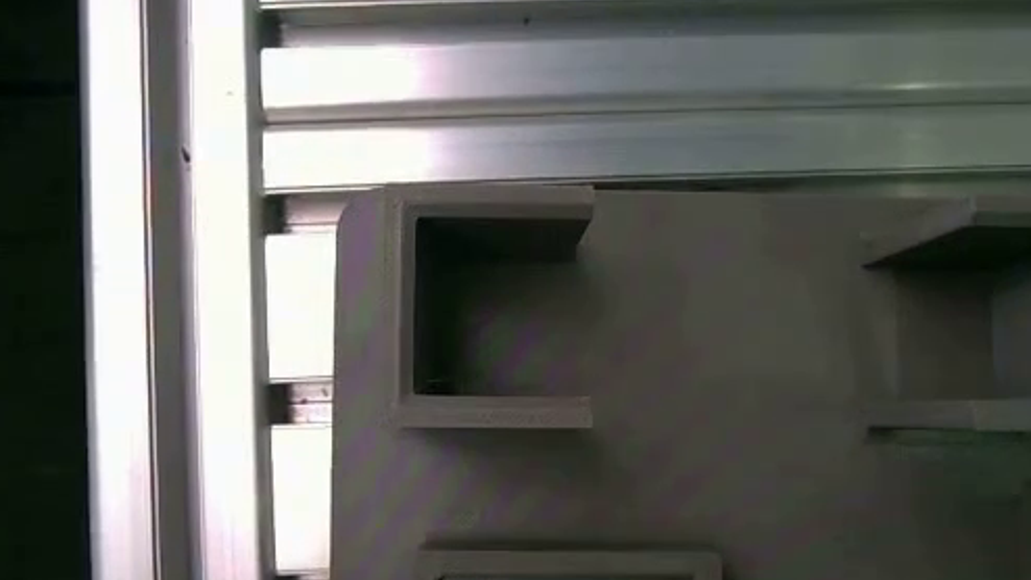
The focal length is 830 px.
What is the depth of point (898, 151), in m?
0.18
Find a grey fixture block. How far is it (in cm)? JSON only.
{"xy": [1021, 313], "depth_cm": 15.9}
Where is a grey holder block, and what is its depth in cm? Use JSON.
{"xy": [451, 234], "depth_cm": 14.4}
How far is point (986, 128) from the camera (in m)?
0.18
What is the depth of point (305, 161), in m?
0.17
